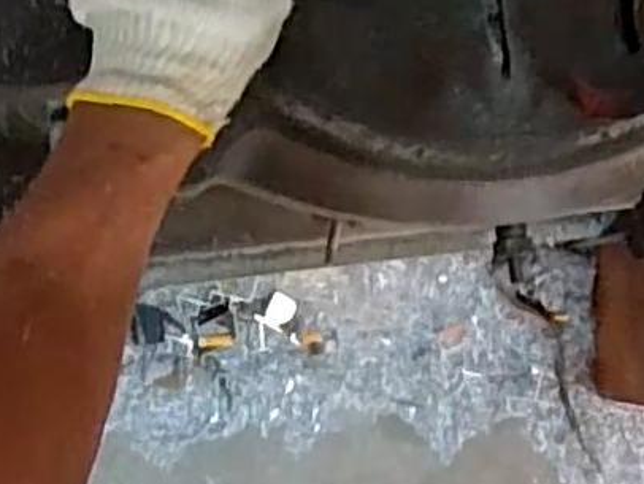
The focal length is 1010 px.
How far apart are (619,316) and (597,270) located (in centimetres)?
5.9

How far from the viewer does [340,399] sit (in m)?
1.170

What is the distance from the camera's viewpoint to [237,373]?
1.158 metres

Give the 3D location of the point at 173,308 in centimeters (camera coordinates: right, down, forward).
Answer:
(-16.3, 7.3, 113.1)

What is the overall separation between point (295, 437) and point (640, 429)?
411 mm

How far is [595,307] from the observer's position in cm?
116.6

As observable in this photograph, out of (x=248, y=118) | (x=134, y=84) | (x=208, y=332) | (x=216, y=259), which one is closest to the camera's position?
(x=134, y=84)

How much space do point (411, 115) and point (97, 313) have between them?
0.206 meters

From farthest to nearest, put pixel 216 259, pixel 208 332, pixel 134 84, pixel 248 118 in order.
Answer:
pixel 208 332
pixel 216 259
pixel 248 118
pixel 134 84

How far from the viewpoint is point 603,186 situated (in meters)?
0.517

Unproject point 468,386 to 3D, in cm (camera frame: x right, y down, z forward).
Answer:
(17.2, 16.8, 118.1)

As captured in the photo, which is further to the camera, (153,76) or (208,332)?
(208,332)

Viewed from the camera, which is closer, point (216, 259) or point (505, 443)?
point (216, 259)

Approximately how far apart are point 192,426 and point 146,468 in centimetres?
6.8

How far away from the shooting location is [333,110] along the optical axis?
49.8cm

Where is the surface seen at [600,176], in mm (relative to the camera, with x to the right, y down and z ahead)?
(143, -33, 514)

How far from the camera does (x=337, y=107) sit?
498 mm

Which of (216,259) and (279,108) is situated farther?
(216,259)

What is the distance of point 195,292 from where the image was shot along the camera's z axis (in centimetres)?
112.9

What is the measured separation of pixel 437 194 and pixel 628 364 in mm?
675

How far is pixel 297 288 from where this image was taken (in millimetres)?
1156

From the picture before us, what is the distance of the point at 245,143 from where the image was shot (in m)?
0.496

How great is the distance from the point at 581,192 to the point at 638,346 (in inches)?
24.45
